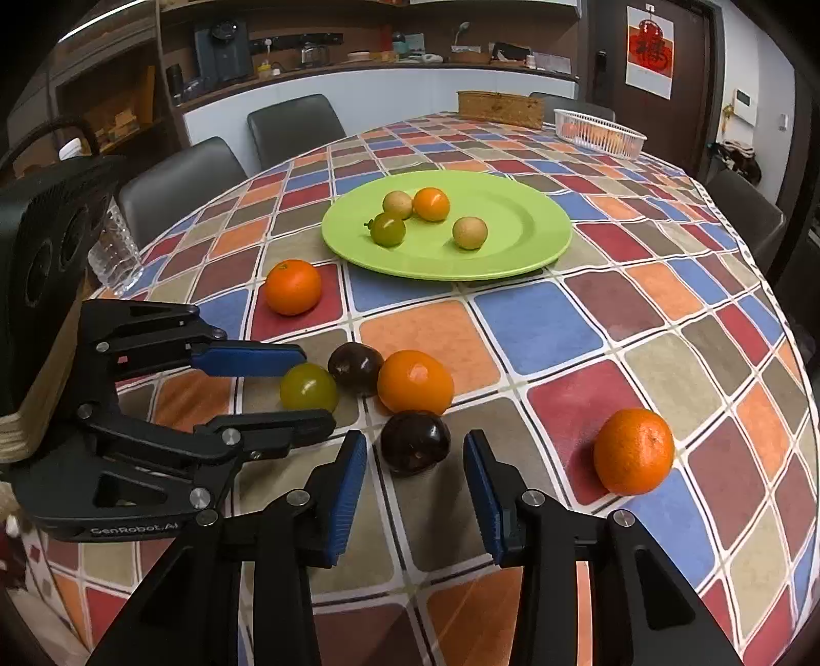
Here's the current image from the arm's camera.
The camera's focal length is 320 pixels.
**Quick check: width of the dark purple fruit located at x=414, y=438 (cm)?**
About 2.8 centimeters.

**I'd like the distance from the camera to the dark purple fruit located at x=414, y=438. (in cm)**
The depth is 12.1 centimeters.

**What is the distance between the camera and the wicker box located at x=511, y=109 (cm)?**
67.8 centimeters or so.

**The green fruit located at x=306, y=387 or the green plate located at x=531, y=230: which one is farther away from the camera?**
The green plate.

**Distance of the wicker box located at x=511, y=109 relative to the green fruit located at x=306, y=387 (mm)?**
Close to 953 millimeters.

